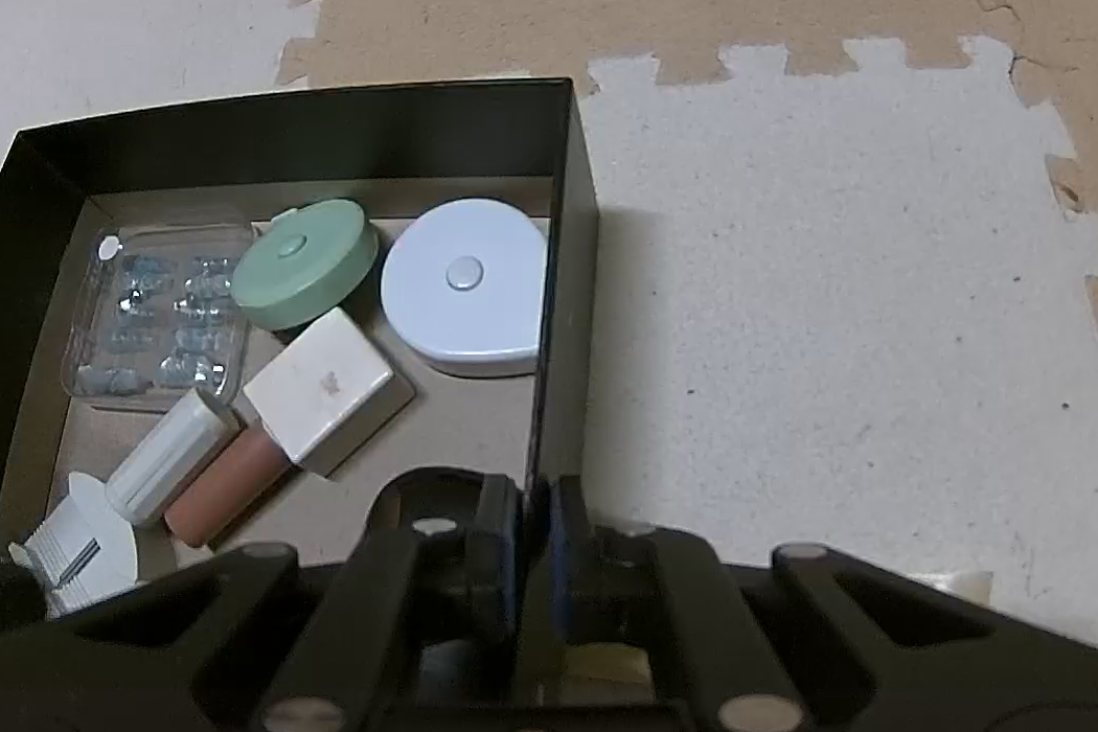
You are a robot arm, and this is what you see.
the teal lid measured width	4.8 centimeters
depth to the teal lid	22.8 centimeters
